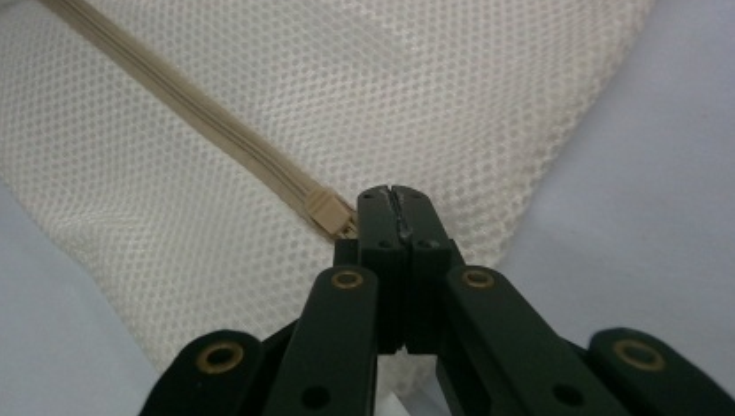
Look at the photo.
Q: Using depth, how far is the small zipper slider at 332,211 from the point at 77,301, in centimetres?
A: About 11.9 centimetres
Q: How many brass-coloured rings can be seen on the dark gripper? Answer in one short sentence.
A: There are four brass-coloured rings on the gripper.
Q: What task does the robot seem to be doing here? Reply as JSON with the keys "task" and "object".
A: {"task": "working the zipper", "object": "white mesh bag"}
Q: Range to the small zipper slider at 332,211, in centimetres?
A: About 12.1 centimetres
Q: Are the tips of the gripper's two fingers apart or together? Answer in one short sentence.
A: The tips of the fingers are together.
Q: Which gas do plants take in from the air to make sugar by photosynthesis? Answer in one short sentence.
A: Plants take in carbon dioxide.
